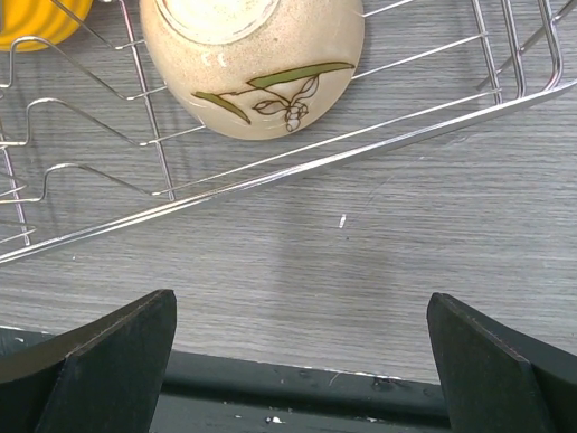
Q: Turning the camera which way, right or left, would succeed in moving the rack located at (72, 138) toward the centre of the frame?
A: left
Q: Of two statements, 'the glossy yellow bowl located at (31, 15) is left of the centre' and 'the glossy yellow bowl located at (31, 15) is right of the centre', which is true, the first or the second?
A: the first
